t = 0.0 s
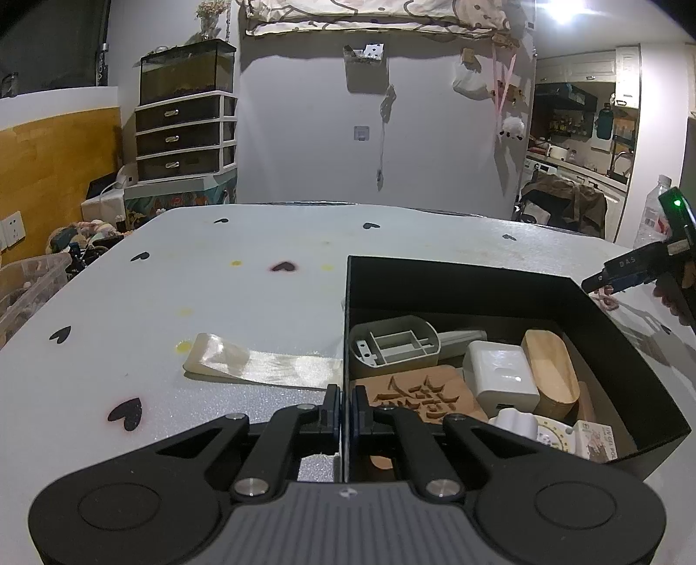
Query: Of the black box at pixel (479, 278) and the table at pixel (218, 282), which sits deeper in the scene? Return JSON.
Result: {"answer": "table"}
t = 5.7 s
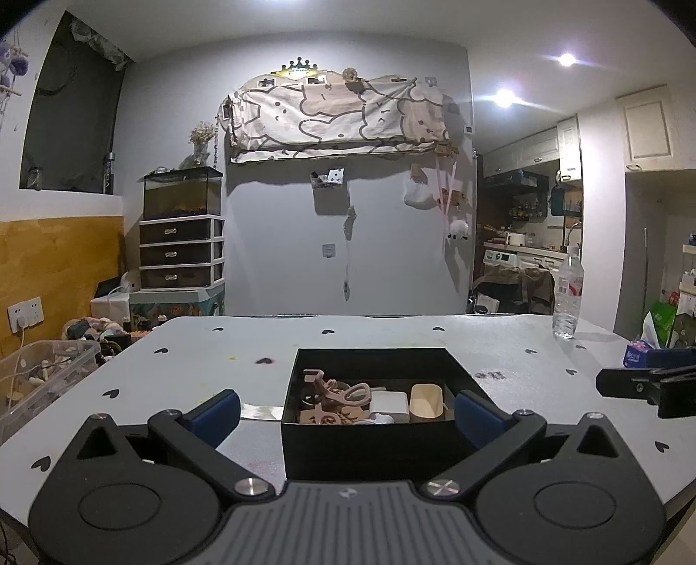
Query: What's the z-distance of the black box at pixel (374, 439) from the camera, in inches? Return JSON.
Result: {"answer_in": 10.1}
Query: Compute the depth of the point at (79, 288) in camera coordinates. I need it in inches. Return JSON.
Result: {"answer_in": 38.3}
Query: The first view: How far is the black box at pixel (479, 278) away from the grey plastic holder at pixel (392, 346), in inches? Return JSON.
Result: {"answer_in": 3.4}
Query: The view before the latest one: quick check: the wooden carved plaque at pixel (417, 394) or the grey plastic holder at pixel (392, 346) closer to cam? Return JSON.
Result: {"answer": "wooden carved plaque"}
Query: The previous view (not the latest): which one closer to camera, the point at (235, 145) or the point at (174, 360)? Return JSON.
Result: {"answer": "point at (174, 360)"}
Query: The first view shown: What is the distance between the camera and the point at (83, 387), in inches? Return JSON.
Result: {"answer_in": 7.5}
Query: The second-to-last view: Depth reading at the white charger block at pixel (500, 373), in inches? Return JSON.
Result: {"answer_in": 7.6}
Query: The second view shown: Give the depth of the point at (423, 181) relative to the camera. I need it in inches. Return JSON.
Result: {"answer_in": 52.4}
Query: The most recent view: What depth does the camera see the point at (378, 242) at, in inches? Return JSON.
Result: {"answer_in": 55.1}
